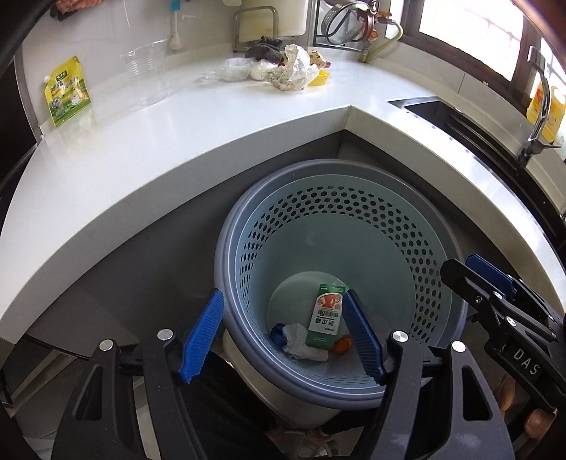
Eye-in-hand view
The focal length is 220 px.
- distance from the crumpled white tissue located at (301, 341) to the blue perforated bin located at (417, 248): 24.5 cm.
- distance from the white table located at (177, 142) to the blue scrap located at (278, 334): 31.7 cm.
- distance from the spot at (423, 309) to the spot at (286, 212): 22.1 cm.
